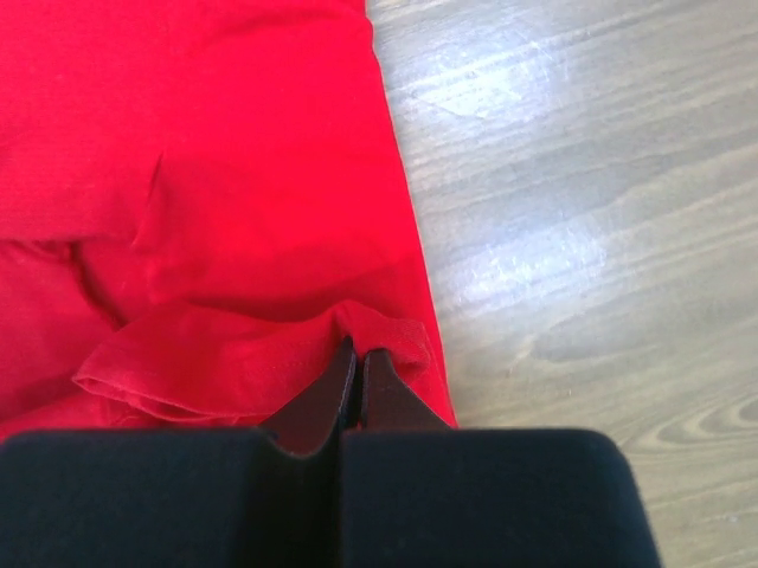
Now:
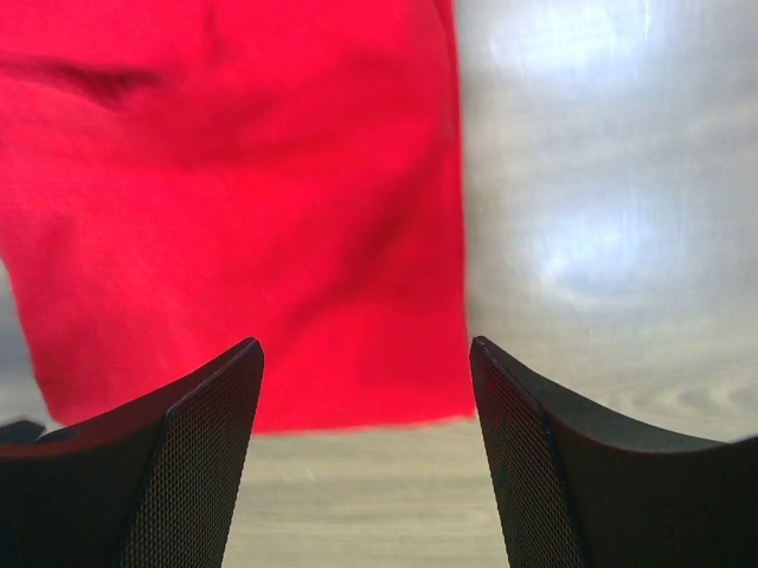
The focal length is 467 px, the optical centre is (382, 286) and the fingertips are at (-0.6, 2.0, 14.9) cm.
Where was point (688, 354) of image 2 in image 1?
[658, 394]
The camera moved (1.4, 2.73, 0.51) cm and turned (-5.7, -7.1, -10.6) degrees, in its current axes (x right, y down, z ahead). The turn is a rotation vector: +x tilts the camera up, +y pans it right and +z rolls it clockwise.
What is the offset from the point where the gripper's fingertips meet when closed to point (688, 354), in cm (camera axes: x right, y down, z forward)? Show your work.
Same point in image 1: (658, 394)
Lens distortion: small
Without the rotation = (658, 394) rotated by (5.7, 7.1, 10.6) degrees = (712, 410)
Disparity in y = 410 - 354 = 56 px
Pixels from centre = 410 - 286 = 124 px
Depth = (focal length * move down - pixels from centre * move ahead) / disparity = (467 * 2.73 - 124 * 0.51) / 56 = (1274.91 - 63.24) / 56 = 1211.67 / 56 = 21.6 cm
Right of the camera: about 14.4 cm
Down from the camera: about 3.2 cm
From the fingertips = (right, down, depth) - fingertips = (14.4, 3.2, 21.6) - (-0.6, 2.0, 14.9) = (15.0, 1.2, 6.7) cm
Would the fingertips close on that exact spot? no
